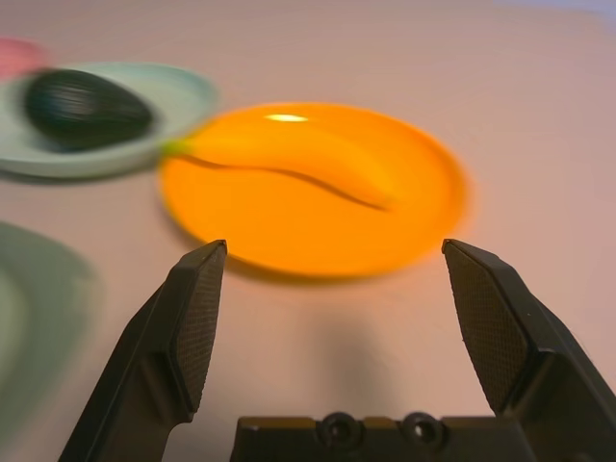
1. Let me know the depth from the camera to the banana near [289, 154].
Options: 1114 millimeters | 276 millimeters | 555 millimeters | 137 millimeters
276 millimeters
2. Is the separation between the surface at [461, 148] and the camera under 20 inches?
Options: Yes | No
Yes
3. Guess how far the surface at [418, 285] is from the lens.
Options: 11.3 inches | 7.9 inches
7.9 inches
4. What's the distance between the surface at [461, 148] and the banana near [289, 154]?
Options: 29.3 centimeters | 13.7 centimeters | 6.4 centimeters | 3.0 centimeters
13.7 centimeters
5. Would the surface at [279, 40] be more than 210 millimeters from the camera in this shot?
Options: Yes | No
Yes
